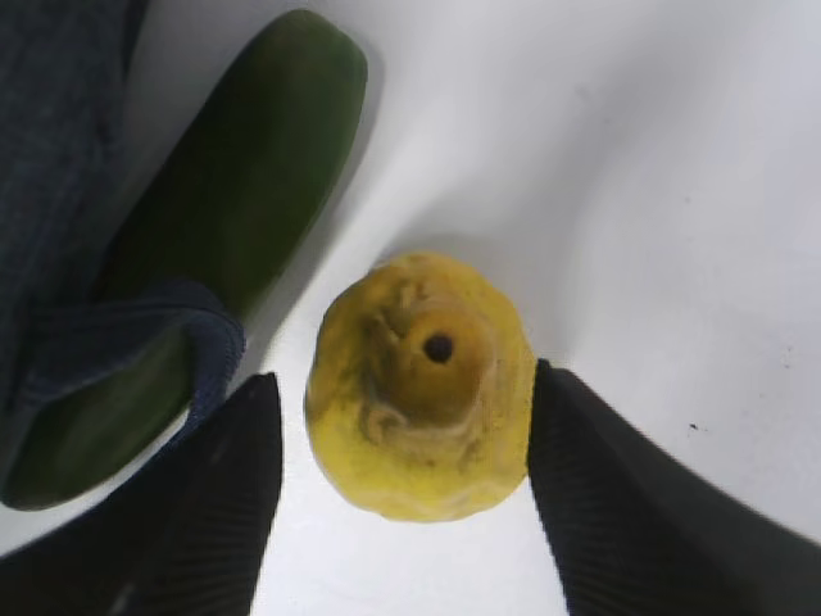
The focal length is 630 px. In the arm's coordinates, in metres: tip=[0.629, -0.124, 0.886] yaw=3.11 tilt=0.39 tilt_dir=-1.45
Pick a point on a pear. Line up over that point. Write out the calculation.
Pear: at (422, 404)
Going straight down, the gripper lands at: (410, 394)
Offset right in the picture ≈ 0.003 m
Offset up in the picture ≈ -0.003 m
Picture right, in the arm's axes = (cos(yaw), sin(yaw)) = (cos(3.11), sin(3.11)) = (-1.000, 0.032)
Picture up, in the arm's axes = (-sin(yaw), cos(yaw)) = (-0.032, -1.000)
Move = offset right * picture right + offset up * picture up = 0.003 * (-1.000, 0.032) + (-0.003) * (-0.032, -1.000) = (-0.003, 0.003) m
Target = tip + move = (0.629, -0.124) + (-0.003, 0.003) = (0.626, -0.121) m
Distance to move = sqrt((-0.003)^2 + 0.003^2) = 0.004 m
Lined up before the move (within 0.02 m)? 0.004 < 0.02, so yes
